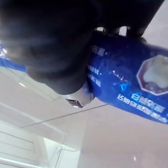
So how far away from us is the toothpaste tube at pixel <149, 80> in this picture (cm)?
6.9 cm.
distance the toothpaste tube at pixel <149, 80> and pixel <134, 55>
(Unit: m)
0.020 m.
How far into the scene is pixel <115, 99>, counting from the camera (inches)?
3.3 in.
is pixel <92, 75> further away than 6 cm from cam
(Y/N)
Y.
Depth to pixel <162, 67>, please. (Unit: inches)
2.6 in.
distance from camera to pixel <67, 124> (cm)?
70.5 cm.
